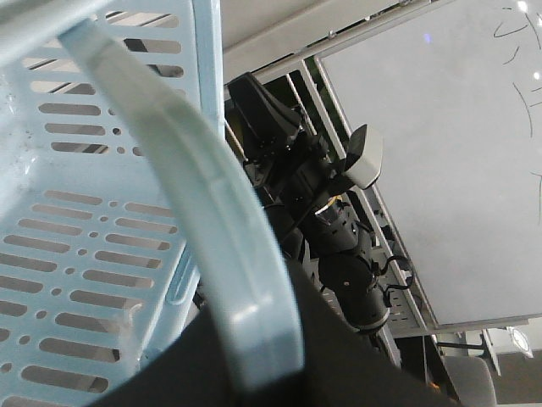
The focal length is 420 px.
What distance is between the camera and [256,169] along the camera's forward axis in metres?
0.38

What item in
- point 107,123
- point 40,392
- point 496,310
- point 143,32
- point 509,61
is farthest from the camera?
point 496,310

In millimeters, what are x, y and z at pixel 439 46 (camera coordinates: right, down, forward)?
(445, -347, 1061)

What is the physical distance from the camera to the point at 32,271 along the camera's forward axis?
278 millimetres

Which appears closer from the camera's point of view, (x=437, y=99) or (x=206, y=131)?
(x=206, y=131)

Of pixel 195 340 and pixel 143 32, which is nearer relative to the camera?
pixel 195 340

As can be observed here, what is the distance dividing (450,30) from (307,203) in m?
0.86

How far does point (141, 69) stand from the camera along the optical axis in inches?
3.97

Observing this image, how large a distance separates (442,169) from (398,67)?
32.5 cm

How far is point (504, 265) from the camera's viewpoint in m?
1.31

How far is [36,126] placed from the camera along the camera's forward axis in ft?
1.08

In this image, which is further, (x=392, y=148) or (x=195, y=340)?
(x=392, y=148)

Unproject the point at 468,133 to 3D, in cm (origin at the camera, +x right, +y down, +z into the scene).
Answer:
(55.9, -13.8, 114.6)

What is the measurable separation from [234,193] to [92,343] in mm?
205

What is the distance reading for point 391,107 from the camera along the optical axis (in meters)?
1.17

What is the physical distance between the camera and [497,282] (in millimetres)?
1346

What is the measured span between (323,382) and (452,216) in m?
1.35

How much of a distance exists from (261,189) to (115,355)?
0.692 ft

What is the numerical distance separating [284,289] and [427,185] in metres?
1.28

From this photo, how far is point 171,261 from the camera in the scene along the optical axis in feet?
0.95

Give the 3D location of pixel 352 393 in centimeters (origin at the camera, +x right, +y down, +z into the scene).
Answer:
(1.3, 2.9, 5.9)

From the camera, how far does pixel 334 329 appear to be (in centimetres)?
7.7

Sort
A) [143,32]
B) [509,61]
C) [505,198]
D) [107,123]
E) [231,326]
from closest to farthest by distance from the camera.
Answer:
[231,326] → [143,32] → [107,123] → [509,61] → [505,198]
